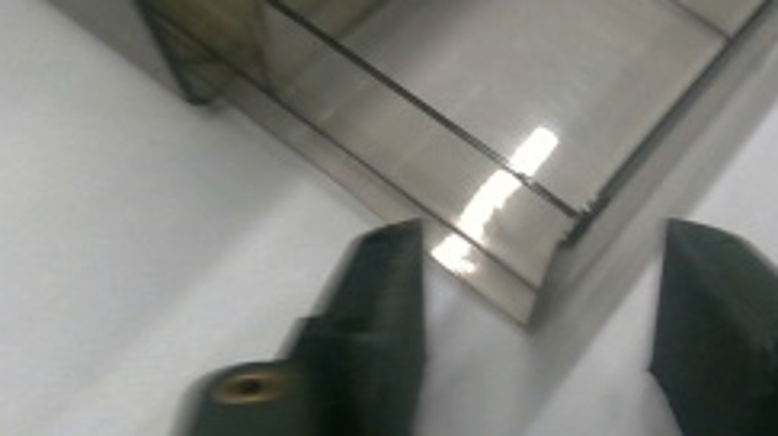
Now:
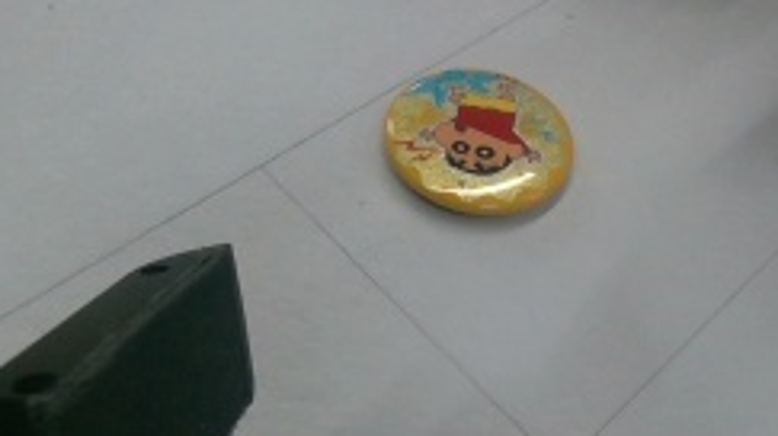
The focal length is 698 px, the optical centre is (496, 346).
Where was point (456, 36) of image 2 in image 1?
out of view
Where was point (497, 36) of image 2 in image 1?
out of view
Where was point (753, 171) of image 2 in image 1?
out of view
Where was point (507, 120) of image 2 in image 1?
out of view
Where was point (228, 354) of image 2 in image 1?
on the gripper
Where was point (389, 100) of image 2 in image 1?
out of view
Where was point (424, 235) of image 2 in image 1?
out of view
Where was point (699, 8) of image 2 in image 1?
out of view
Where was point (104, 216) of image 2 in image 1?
out of view
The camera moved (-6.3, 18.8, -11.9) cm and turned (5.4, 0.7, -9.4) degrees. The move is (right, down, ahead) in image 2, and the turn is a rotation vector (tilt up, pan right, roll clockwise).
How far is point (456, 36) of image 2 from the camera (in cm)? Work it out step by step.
Same point in image 1: out of view, so can't triangulate
Estimated depth ≈ 18.0 cm
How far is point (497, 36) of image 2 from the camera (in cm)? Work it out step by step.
Same point in image 1: out of view, so can't triangulate
Estimated depth ≈ 18.2 cm
